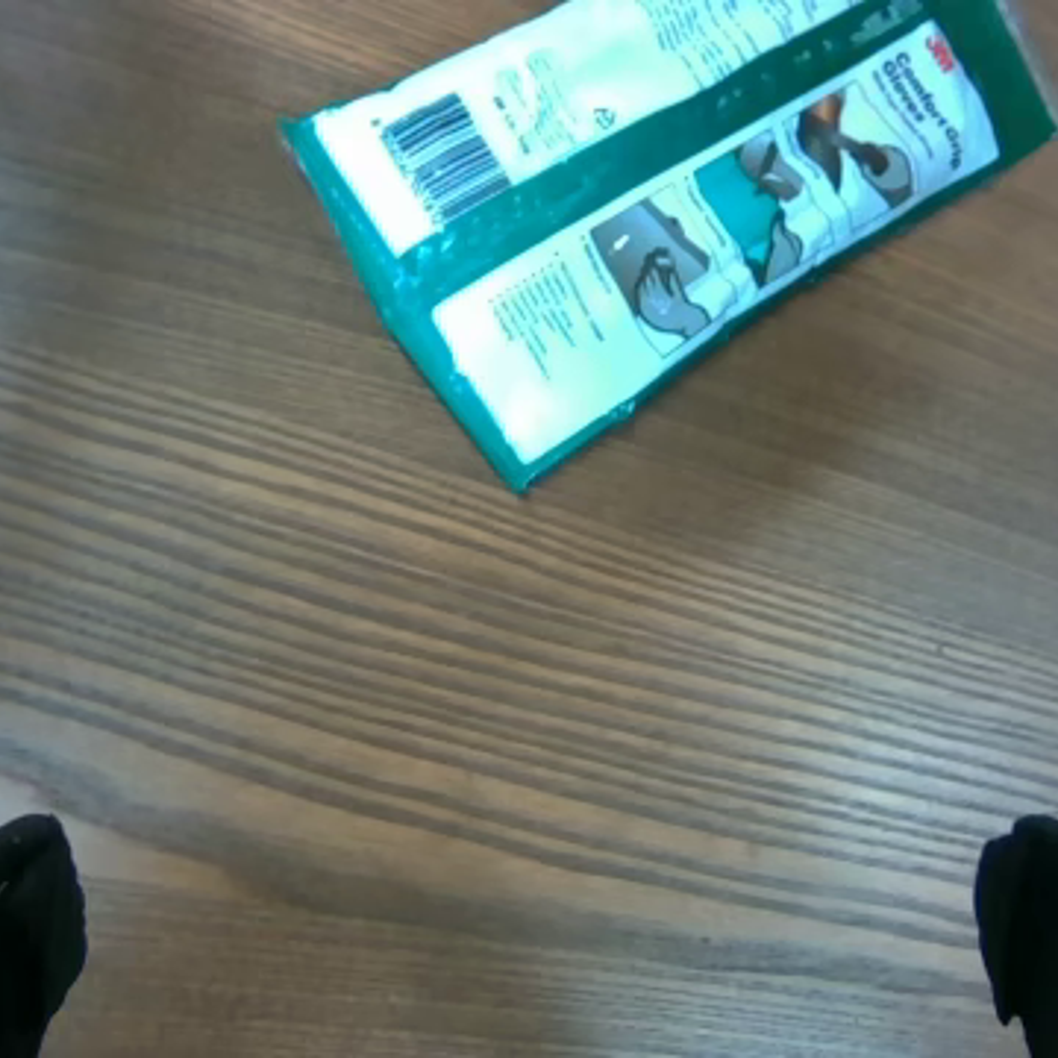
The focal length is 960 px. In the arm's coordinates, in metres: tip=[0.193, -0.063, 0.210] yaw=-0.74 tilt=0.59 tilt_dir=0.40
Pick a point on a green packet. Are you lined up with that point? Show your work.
Green packet: at (630, 166)
Spot straight below the gripper: (354, 680)
Offset right in the image ≈ 0.089 m
Offset up in the image ≈ 0.177 m
Image right, in the arm's axes = (cos(yaw), sin(yaw)) = (cos(-0.74), sin(-0.74)) = (0.738, -0.674)
Image up, in the arm's axes = (-sin(yaw), cos(yaw)) = (0.674, 0.738)
Move = offset right * image right + offset up * image up = 0.089 * (0.738, -0.674) + 0.177 * (0.674, 0.738) = (0.185, 0.071) m
Goal = tip + move = (0.193, -0.063) + (0.185, 0.071) = (0.378, 0.008) m
Distance to move = sqrt(0.185^2 + 0.071^2) = 0.198 m
Lined up (within 0.02 m)? 0.198 >= 0.02, so no
